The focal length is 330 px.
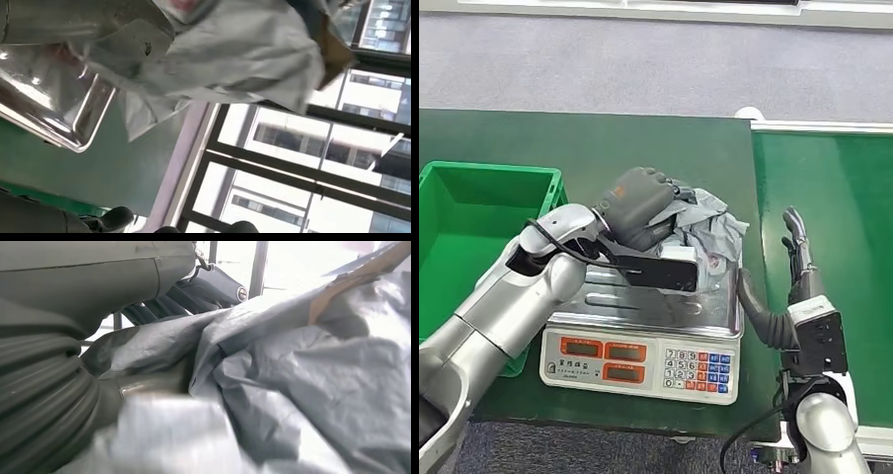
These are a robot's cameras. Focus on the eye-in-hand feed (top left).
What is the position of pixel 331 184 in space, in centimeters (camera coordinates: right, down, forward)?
(110.9, 61.0, 305.2)

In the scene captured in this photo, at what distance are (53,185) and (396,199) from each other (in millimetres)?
3104

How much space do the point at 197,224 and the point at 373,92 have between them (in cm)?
206.0

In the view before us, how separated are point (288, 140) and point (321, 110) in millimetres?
430

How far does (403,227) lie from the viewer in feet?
9.20

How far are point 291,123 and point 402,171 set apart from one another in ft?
3.29

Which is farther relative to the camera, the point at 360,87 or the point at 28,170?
the point at 360,87

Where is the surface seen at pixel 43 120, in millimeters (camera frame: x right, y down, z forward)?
(-159, 3, 312)

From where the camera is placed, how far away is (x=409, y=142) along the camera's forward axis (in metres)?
3.07

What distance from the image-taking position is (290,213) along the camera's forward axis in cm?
302.1

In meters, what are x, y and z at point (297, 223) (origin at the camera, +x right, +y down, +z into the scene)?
(0.797, 0.945, 2.975)

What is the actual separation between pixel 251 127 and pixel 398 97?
1336 millimetres

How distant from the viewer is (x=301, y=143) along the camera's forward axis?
10.726ft

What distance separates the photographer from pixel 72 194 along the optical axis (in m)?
0.49

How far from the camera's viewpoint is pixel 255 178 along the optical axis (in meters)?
3.21

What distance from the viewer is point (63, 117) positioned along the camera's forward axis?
33.2 cm

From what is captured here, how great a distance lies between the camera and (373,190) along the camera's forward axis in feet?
9.73

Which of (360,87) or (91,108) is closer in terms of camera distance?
(91,108)

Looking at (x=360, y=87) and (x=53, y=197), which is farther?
(x=360, y=87)

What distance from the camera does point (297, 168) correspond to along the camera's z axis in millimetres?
3173

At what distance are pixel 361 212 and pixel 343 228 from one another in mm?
206
